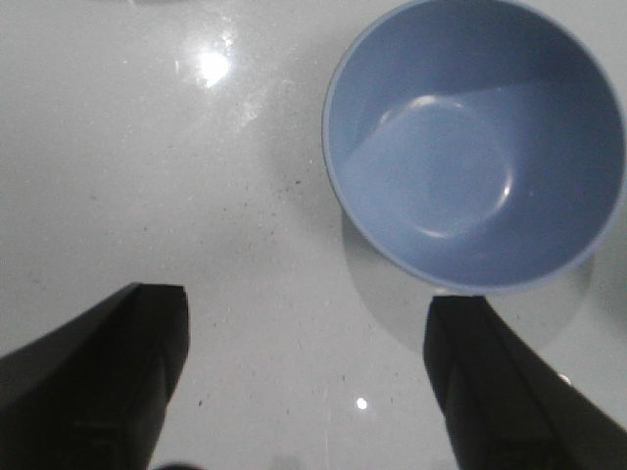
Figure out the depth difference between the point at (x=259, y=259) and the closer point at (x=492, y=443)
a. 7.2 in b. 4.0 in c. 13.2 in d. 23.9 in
a.
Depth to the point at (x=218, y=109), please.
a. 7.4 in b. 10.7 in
b.
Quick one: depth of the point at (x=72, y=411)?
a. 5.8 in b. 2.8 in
b.
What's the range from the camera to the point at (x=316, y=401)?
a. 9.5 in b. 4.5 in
a.
